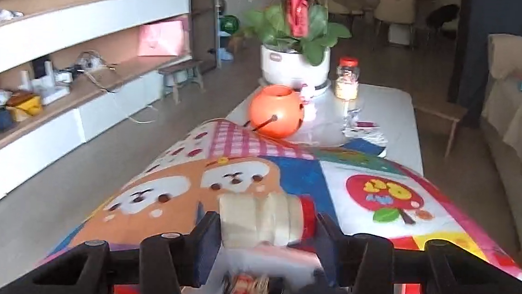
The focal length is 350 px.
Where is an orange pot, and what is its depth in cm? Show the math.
Pixel: (275, 110)
Endpoints: (248, 106), (304, 117)
Span in the image = √((304 − 248)² + (117 − 106)²) = 57 px
Actual span ≈ 14.9 cm
Distance = focal length × actual span ÷ span in the image = 350 × 14.9 ÷ 57 = 91.5 cm
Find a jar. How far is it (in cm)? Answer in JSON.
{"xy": [347, 78], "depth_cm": 119.8}
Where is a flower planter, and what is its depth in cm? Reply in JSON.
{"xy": [294, 63], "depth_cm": 116.3}
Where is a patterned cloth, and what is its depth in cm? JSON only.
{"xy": [150, 210], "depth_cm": 46.7}
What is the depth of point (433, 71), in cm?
305.6
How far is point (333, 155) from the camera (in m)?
0.64
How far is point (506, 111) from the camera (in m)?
1.29
